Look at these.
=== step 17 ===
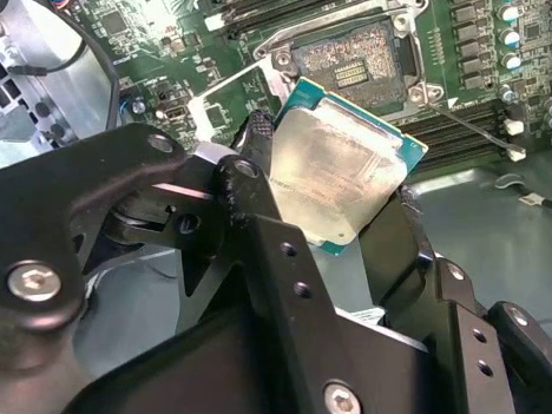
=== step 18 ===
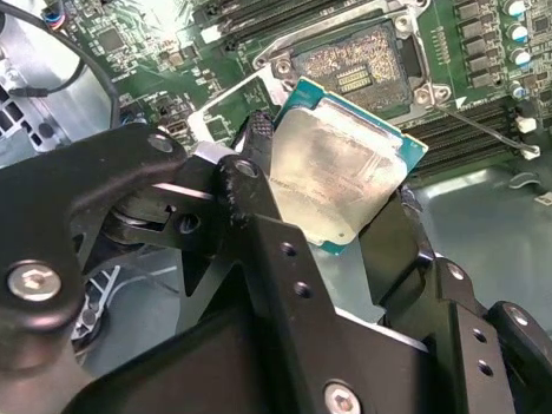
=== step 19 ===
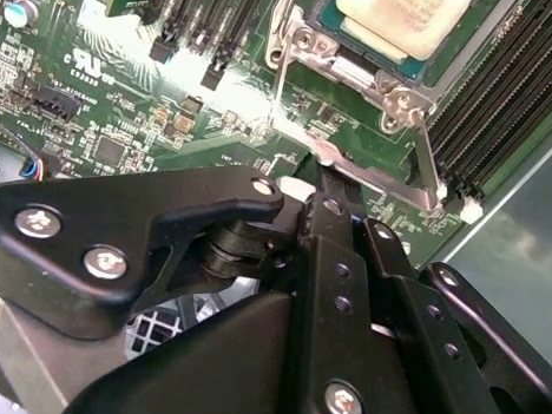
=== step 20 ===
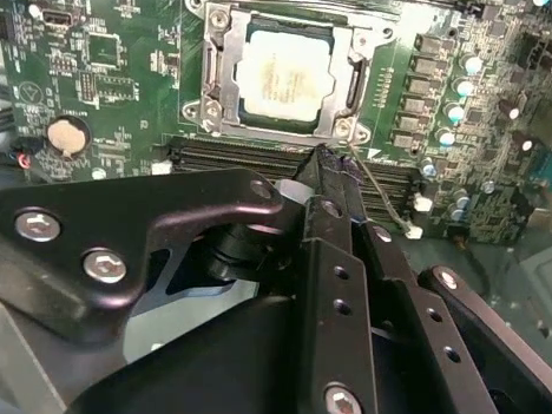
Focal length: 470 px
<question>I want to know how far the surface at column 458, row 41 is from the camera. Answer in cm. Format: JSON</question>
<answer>{"value_cm": 22.7}</answer>
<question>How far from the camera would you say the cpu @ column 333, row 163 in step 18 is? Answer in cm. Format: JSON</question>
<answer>{"value_cm": 14.0}</answer>
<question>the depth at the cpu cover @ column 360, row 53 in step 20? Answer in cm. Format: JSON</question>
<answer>{"value_cm": 22.8}</answer>
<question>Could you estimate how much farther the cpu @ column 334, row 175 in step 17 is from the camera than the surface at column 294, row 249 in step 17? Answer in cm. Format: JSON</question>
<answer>{"value_cm": 5.6}</answer>
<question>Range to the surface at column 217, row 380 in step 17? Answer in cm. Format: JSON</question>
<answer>{"value_cm": 6.5}</answer>
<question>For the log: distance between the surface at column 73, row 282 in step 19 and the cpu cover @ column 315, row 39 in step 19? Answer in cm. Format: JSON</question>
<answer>{"value_cm": 13.8}</answer>
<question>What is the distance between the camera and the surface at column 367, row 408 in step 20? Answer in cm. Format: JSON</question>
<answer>{"value_cm": 6.4}</answer>
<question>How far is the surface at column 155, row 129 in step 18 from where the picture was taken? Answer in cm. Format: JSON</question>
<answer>{"value_cm": 10.9}</answer>
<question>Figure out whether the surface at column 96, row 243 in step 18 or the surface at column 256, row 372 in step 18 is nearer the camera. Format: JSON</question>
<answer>{"value": "surface at column 256, row 372 in step 18"}</answer>
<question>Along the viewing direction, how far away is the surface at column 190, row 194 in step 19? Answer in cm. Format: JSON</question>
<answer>{"value_cm": 9.8}</answer>
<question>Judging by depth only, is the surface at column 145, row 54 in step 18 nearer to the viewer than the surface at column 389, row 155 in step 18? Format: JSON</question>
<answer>{"value": false}</answer>
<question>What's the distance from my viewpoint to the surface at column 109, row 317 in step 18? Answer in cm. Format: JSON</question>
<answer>{"value_cm": 35.1}</answer>
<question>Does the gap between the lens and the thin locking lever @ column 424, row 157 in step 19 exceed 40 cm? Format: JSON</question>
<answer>{"value": false}</answer>
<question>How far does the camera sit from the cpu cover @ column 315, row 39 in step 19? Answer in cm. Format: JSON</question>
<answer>{"value_cm": 17.4}</answer>
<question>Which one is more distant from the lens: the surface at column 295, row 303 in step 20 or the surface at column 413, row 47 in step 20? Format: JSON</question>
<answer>{"value": "surface at column 413, row 47 in step 20"}</answer>
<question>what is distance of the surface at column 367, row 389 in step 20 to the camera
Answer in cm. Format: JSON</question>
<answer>{"value_cm": 6.7}</answer>
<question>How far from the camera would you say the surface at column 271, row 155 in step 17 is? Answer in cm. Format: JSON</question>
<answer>{"value_cm": 14.2}</answer>
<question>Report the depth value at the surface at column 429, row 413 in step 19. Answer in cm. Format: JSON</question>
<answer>{"value_cm": 7.3}</answer>
